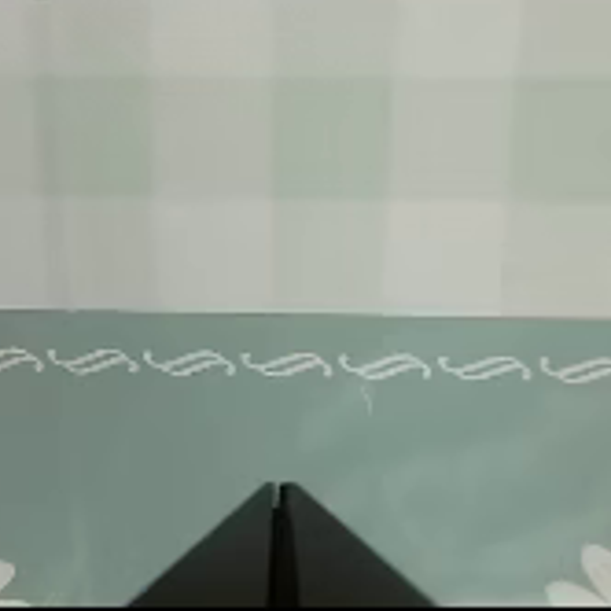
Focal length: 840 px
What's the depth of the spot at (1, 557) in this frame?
about 34.0cm
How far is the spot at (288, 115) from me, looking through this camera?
about 30.2cm
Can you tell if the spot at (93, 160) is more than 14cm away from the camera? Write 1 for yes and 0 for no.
1
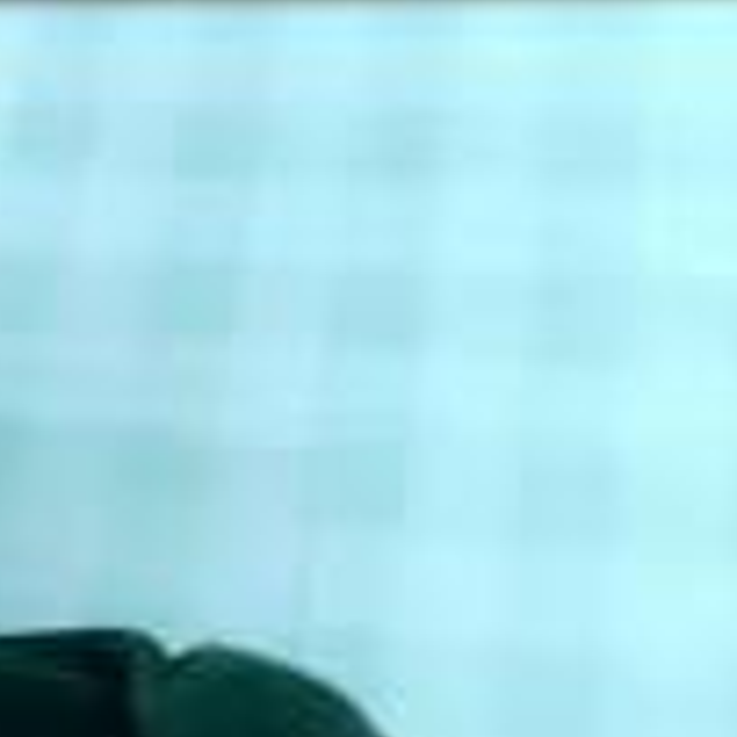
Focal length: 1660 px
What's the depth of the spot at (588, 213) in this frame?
about 68.6cm
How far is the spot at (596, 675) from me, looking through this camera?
about 59.9cm
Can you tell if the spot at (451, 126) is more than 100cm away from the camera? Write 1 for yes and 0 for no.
0
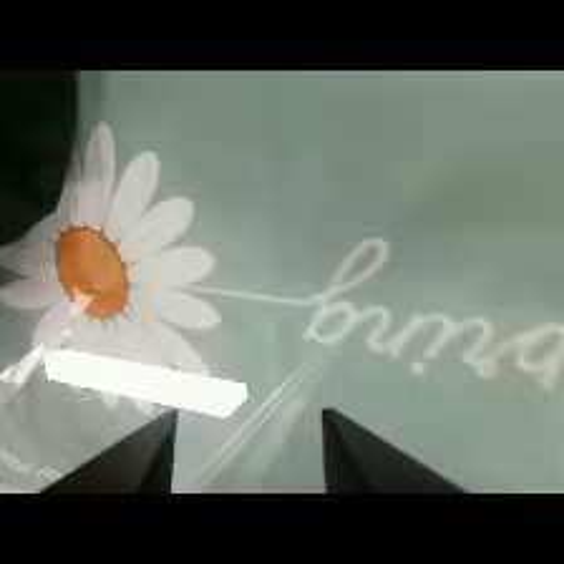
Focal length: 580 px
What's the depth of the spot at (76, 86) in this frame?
about 22.1cm
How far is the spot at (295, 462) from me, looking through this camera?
about 23.4cm
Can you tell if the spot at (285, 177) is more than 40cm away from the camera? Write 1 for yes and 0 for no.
0
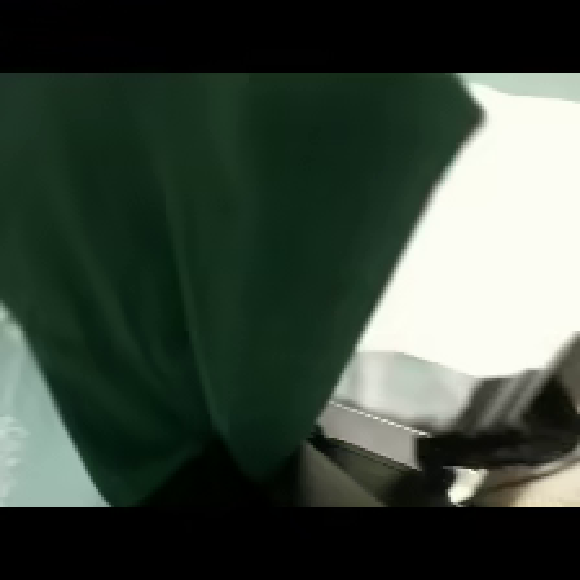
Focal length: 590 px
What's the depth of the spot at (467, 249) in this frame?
about 39.7cm
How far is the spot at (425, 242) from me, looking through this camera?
about 39.7cm
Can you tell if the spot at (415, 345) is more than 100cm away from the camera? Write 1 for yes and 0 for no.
0
